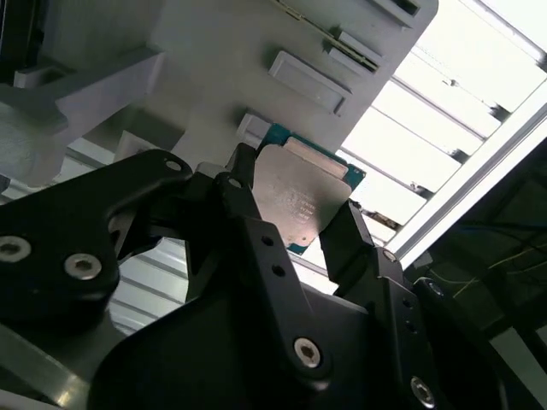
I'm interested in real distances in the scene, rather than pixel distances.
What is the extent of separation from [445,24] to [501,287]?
144.7cm

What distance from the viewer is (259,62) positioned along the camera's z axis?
0.23m

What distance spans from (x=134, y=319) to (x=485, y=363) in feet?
1.26

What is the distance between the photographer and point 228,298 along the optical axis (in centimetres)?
7.5

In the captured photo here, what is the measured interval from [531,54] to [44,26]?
0.33 m

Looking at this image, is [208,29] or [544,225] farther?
[544,225]

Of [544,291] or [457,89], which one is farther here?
[544,291]

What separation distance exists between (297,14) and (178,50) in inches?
3.26

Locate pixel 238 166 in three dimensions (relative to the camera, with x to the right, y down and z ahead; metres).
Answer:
(-0.012, -0.014, 0.124)

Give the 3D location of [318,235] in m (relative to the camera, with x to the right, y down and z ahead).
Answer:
(0.021, 0.015, 0.154)

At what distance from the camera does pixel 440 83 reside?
9.43 inches

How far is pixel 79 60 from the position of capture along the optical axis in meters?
0.23

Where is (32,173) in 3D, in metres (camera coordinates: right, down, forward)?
(-0.089, -0.011, 0.124)

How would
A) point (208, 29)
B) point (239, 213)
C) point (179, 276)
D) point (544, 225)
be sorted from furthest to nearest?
point (544, 225) → point (179, 276) → point (208, 29) → point (239, 213)

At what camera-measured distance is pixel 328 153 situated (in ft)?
0.45

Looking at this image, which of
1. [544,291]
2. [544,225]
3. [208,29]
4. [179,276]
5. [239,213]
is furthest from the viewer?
[544,291]

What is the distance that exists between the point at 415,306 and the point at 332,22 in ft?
0.62

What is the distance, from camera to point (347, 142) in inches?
10.36

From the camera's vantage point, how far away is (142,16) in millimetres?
218

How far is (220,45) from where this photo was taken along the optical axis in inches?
8.87

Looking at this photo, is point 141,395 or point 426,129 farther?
point 426,129

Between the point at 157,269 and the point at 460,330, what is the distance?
1.005 feet

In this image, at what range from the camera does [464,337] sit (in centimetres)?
9.2
